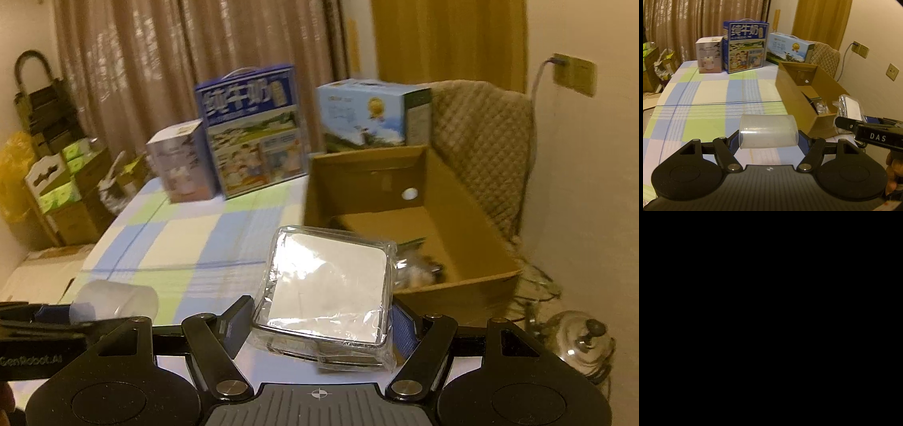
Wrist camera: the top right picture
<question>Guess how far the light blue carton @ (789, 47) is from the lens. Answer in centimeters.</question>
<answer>It's 66.1 centimeters away.</answer>
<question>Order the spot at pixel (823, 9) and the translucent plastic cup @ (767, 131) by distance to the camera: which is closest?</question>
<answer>The translucent plastic cup @ (767, 131), I think.</answer>
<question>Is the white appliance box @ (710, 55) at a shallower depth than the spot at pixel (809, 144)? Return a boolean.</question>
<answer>False</answer>
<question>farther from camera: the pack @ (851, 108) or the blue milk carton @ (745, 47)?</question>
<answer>The blue milk carton, it's more distant.</answer>
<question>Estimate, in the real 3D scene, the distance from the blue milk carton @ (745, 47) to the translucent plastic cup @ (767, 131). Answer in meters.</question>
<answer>It's about 0.546 meters.</answer>
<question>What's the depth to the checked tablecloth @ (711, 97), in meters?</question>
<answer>Roughly 0.452 meters from the viewpoint.</answer>
